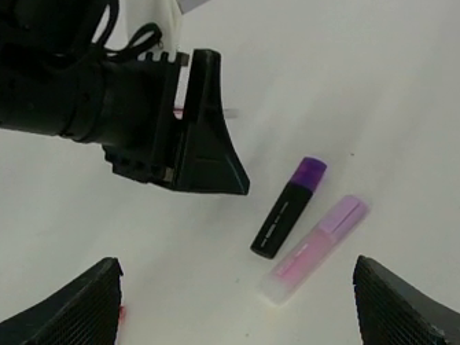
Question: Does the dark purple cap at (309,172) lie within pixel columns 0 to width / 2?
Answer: no

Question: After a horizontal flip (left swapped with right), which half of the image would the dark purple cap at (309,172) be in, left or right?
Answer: left

